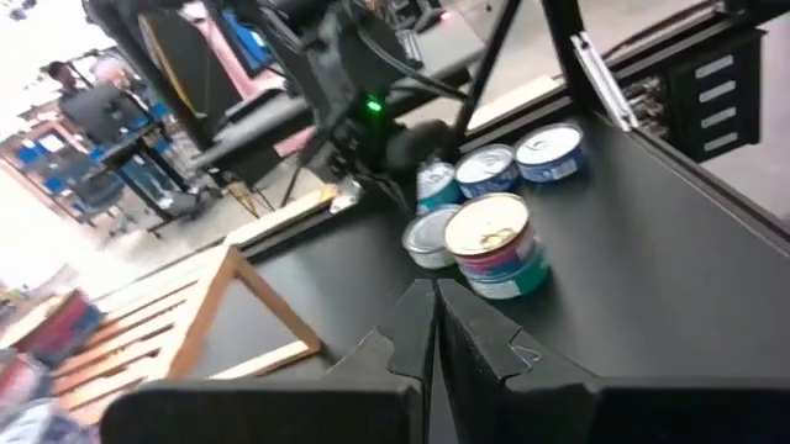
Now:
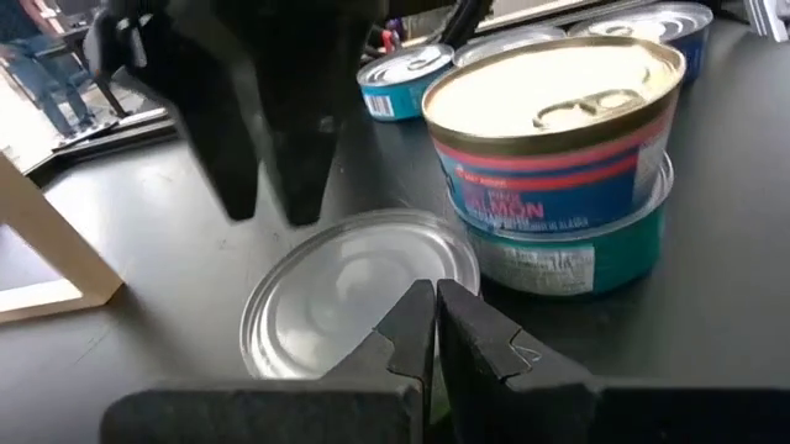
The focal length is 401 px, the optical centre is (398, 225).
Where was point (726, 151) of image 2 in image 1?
[592, 213]
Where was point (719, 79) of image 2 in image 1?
[594, 164]
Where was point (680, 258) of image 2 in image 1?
[569, 272]
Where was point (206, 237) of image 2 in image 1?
[353, 306]
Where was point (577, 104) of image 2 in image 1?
[508, 234]
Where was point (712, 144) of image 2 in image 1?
[587, 210]
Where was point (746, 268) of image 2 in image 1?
[591, 271]
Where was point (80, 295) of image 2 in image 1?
[307, 348]
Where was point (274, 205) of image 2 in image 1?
[381, 281]
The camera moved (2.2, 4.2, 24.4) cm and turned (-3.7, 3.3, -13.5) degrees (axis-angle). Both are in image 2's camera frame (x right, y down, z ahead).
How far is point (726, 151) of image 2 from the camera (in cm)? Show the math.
In image 1: (592, 213)
Lens distortion: small
Without the rotation = (592, 213) rotated by (3.7, -3.3, 13.5) degrees = (565, 230)
Disparity in x = 565 - 726 = -161 px
Pixels from centre = 565 - 398 = 167 px
Depth = (focal length · move right - pixels from centre · move ahead) / disparity = (401 · 2.2 - 167 · 24.4) / (-161) = (882.2 - 4074.8) / (-161) = -3192.6 / (-161) = 19.8 cm
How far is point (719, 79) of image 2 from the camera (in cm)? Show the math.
In image 1: (594, 164)
Lens distortion: small
Without the rotation = (594, 164) rotated by (3.7, -3.3, 13.5) degrees = (579, 184)
Disparity in x = 579 - 719 = -140 px
Pixels from centre = 579 - 398 = 181 px
Depth = (focal length · move right - pixels from centre · move ahead) / disparity = (401 · 2.2 - 181 · 24.4) / (-140) = (882.2 - 4416.4) / (-140) = -3534.2 / (-140) = 25.2 cm
